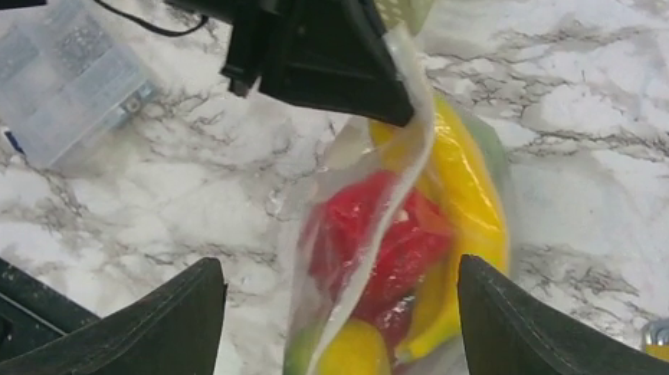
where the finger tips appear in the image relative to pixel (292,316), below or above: above
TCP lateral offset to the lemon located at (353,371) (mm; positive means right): +2
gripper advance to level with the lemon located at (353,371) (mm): 32
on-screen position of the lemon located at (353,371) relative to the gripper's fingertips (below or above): below
